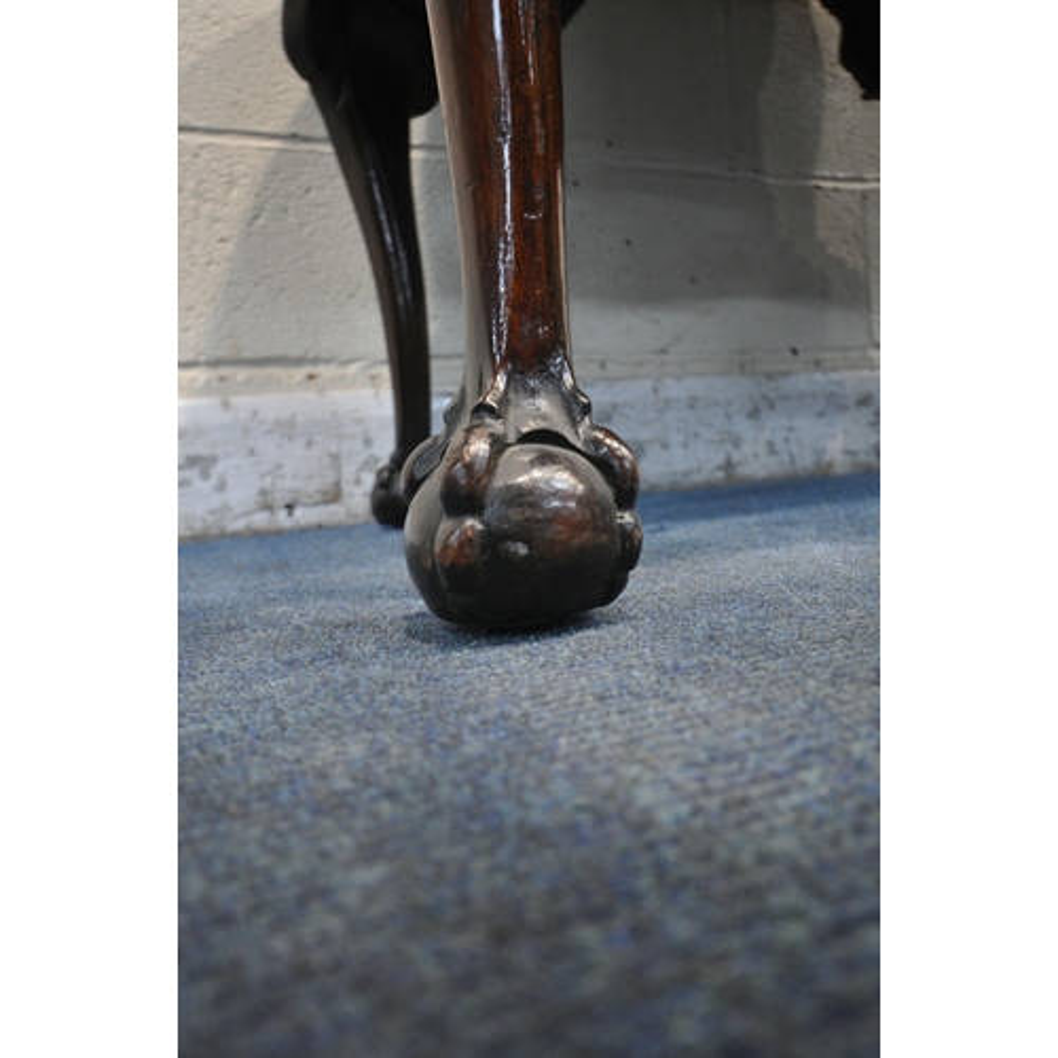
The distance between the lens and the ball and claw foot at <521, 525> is 56.8 cm.
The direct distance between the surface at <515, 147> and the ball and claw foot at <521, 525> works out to 14.3 cm.
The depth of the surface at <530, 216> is 59.0 cm.
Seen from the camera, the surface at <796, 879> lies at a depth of 44.2 cm.
